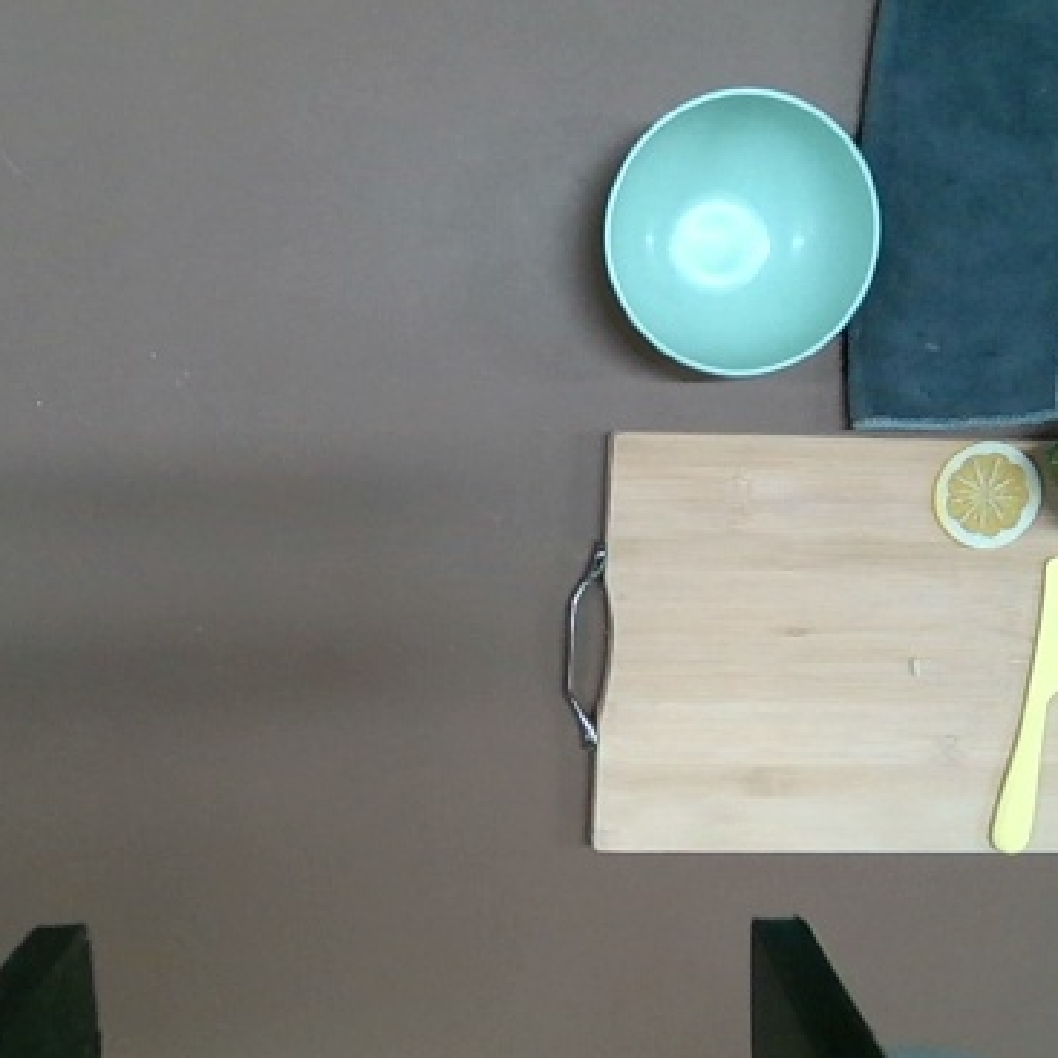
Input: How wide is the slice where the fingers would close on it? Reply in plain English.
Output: Close to 0.057 metres.
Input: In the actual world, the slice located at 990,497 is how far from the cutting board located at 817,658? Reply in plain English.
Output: It's about 0.127 metres.
